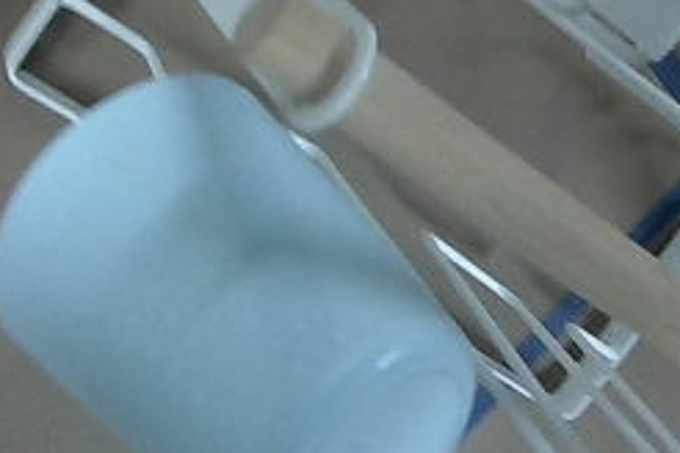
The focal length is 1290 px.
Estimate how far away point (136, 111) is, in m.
0.25
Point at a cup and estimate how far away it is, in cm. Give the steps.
Pixel: (192, 277)
Edges: (121, 435), (353, 202)
Size in pixels = √((353 − 121)² + (435 − 202)²) = 329 px
True size ≈ 5.9 cm
Distance = focal length × true size / size in pixels = 1290 × 5.9 / 329 = 23.1 cm
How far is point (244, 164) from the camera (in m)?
0.24
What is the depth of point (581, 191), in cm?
43.0
